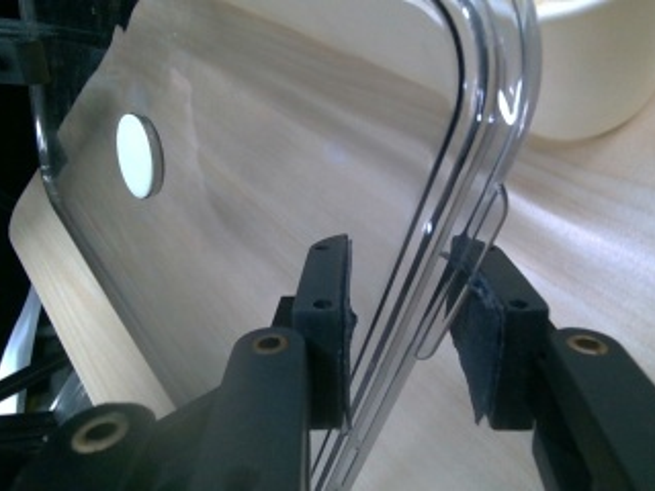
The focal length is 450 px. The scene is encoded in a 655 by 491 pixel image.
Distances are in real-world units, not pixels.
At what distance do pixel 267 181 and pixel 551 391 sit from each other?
177mm

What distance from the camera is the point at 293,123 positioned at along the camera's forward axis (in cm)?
22.0

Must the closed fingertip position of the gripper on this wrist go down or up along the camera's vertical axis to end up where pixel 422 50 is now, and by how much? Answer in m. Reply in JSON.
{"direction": "up", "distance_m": 0.070}

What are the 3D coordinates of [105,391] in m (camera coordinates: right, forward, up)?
(-0.120, 0.250, -0.079)

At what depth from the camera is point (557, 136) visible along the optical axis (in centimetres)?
14.4

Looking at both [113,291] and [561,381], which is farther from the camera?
[113,291]

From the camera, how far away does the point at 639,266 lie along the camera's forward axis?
5.09 inches

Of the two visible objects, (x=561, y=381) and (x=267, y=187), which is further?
(x=267, y=187)

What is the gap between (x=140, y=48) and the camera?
1.038 ft

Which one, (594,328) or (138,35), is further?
(138,35)

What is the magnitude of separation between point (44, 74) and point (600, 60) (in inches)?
11.34

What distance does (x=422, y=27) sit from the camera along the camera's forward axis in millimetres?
115

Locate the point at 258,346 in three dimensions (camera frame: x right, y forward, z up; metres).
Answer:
(-0.011, 0.072, -0.016)

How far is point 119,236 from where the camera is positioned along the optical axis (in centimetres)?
27.8

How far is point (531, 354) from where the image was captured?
0.073m

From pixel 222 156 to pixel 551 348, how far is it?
20.8 cm

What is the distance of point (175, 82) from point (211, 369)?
179 millimetres

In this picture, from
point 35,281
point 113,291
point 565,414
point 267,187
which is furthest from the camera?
point 35,281

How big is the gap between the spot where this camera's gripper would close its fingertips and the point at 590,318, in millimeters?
71

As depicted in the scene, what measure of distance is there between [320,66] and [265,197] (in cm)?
7.0

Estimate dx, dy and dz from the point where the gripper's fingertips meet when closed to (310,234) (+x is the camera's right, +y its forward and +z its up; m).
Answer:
(-0.025, 0.088, 0.011)

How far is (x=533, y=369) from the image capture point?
0.072 meters

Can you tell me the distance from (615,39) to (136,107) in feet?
0.938

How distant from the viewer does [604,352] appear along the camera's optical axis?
0.065 metres

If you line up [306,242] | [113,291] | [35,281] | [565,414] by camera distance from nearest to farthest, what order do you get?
1. [565,414]
2. [306,242]
3. [113,291]
4. [35,281]

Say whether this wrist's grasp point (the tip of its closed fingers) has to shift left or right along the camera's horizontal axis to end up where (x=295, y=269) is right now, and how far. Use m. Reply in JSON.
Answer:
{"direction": "left", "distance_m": 0.031}

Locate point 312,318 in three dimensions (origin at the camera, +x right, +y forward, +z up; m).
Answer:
(-0.002, 0.075, -0.012)
